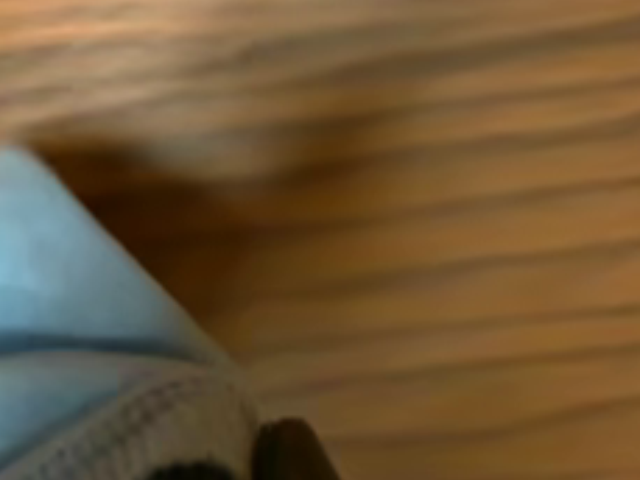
* **depth reading for the surface at (624,291):** 170 mm.
* **depth of the surface at (336,149):** 162 mm.
* **the surface at (370,244) camera depth:** 165 mm.
* **the surface at (303,269) depth from viewpoint:** 165 mm.
* **camera depth of the surface at (51,1):** 153 mm.
* **d(the surface at (51,1), the surface at (303,269)):** 66 mm.
